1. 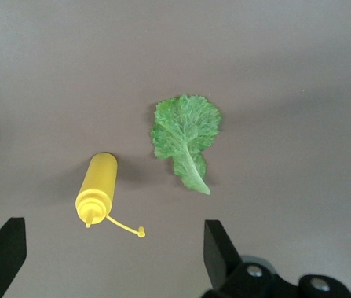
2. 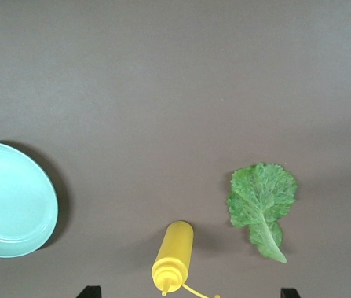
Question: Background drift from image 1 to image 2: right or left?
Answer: Right.

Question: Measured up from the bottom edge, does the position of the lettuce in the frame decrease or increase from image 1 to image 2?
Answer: Decrease.

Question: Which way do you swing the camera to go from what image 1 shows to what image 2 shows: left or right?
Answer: Left.

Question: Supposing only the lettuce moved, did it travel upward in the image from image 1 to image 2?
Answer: No.

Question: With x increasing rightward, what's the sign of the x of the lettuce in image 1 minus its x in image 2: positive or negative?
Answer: Negative.

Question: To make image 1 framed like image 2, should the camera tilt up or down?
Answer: Up.

